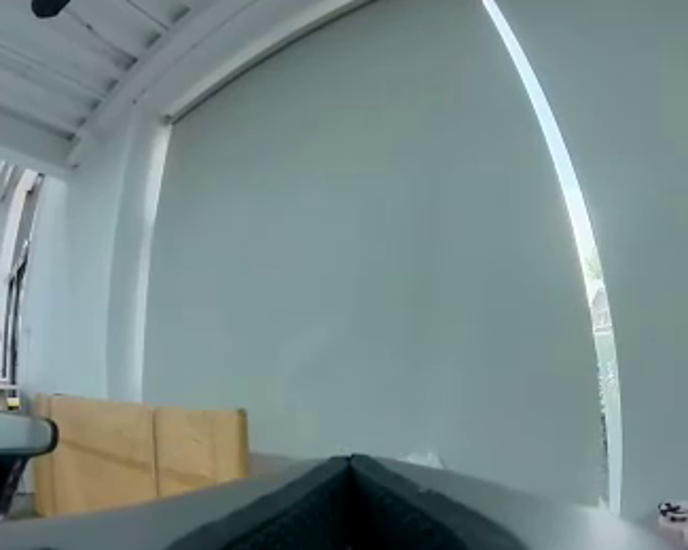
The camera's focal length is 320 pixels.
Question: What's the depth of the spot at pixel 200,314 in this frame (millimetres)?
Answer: 1216 millimetres

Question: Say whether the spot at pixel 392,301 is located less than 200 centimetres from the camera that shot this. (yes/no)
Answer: yes

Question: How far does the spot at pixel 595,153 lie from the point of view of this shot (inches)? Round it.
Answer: 28 inches

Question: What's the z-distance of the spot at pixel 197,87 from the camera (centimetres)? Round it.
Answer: 154 centimetres

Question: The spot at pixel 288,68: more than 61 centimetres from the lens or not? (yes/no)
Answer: yes

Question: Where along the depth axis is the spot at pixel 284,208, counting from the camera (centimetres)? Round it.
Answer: 113 centimetres

